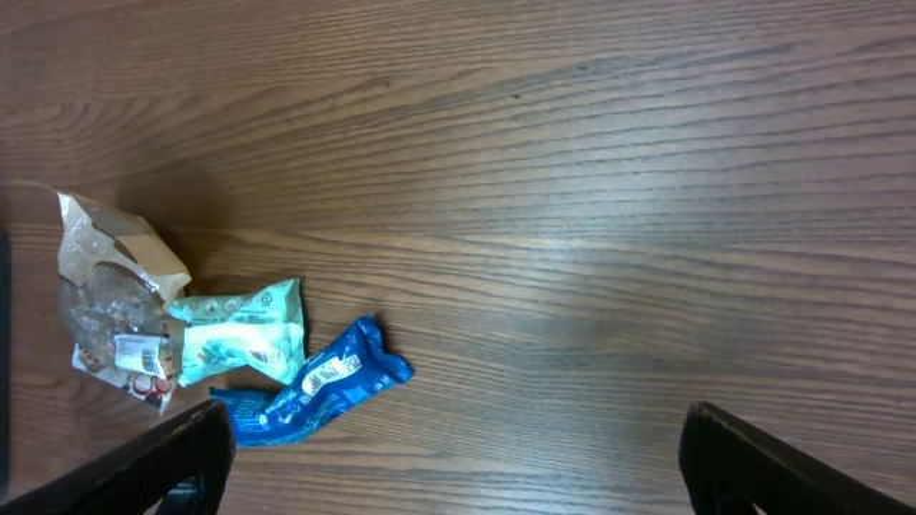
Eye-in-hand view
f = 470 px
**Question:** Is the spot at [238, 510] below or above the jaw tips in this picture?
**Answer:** below

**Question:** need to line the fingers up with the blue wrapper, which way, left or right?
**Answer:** left

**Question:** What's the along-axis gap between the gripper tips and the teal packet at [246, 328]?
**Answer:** 231 millimeters

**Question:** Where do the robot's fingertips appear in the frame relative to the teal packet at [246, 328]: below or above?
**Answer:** below

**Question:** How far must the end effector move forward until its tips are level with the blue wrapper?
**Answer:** 198 millimeters

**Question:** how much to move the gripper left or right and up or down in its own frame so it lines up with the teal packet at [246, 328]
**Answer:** 163 millimeters to the left / 130 millimeters down

